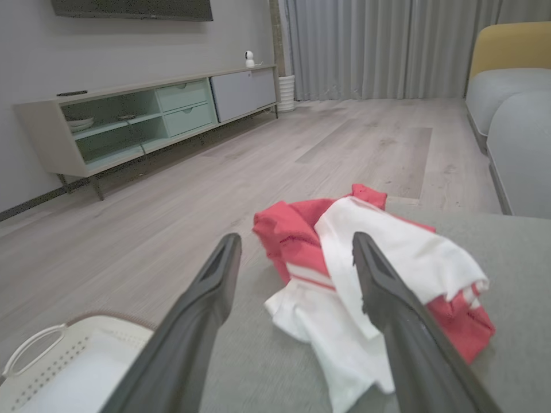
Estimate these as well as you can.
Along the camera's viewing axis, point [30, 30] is 56.1 in out.
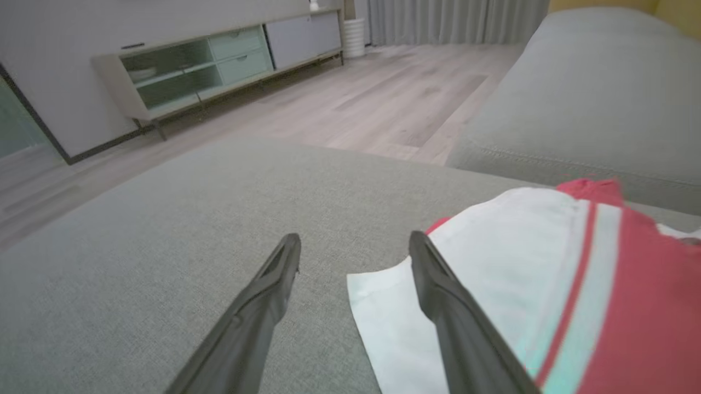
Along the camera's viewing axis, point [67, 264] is 10.5 in out.
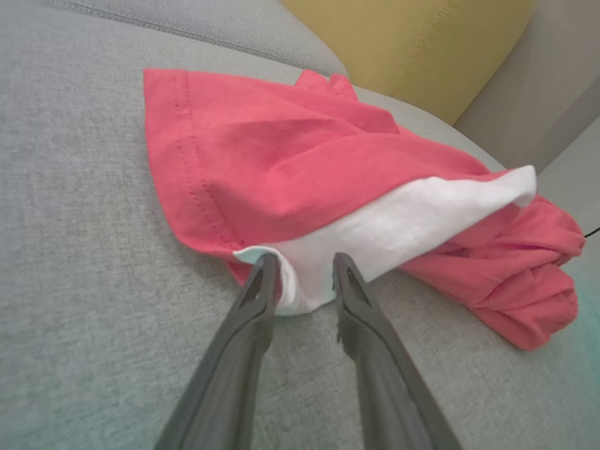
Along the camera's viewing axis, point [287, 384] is 3.9 in out.
